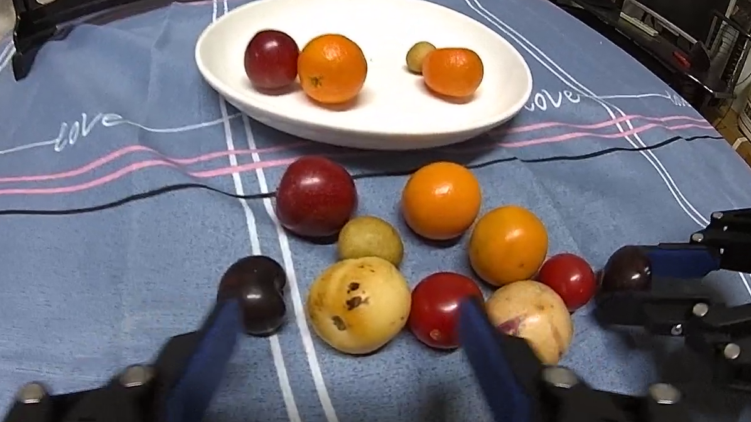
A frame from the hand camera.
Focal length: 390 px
Looking at the picture, what's the actual width of the red fruit at <317, 195> in inches? Reply in plain English.
Measured across, the red fruit at <317, 195> comes to 1.4 inches.
between the white oval plate and the red fruit at <317, 195> which is further from camera
Reply in plain English.
In terms of distance to the camera, between the white oval plate and the red fruit at <317, 195> the larger belongs to the white oval plate.
In the actual world, the white oval plate at <394, 113> is how far from the red fruit at <317, 195> in inches? Reply in plain English.
Straight-line distance, the white oval plate at <394, 113> to the red fruit at <317, 195>: 4.4 inches.
